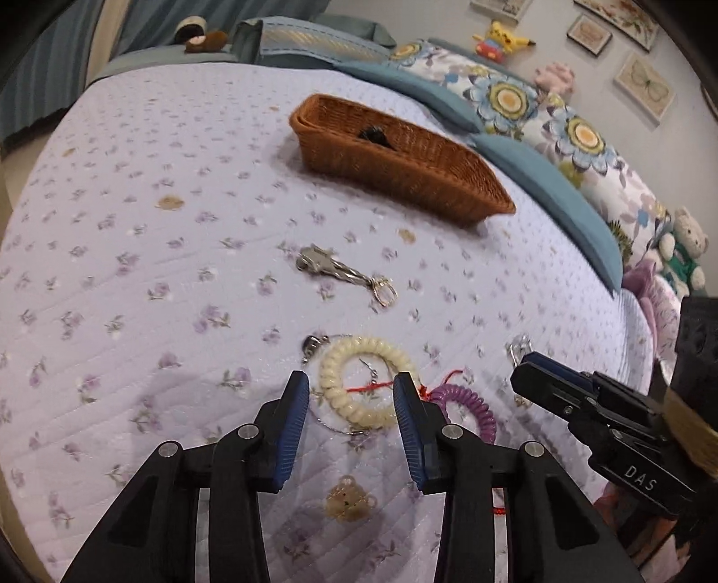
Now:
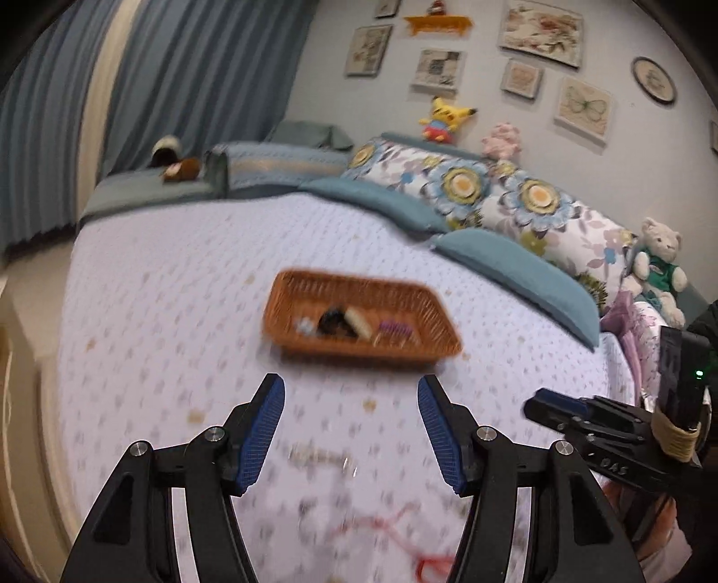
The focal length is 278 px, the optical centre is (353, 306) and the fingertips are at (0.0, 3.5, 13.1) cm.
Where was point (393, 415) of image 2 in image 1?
[437, 256]
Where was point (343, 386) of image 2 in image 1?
[375, 207]
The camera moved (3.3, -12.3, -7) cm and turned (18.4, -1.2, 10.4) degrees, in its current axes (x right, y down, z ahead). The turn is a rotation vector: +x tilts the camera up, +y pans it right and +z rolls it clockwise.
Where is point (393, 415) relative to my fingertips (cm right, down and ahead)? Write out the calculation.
Same point in image 1: (437, 256)
Lens distortion: too large to triangulate
Estimated depth ≈ 33.8 cm
Right of the camera ≈ 5.2 cm
Down from the camera ≈ 14.2 cm
Offset = (right, down, depth) - fingertips = (5.2, 14.2, 33.8) - (0.0, 3.5, 13.1) = (5.2, 10.7, 20.7) cm
Between the fingers? no
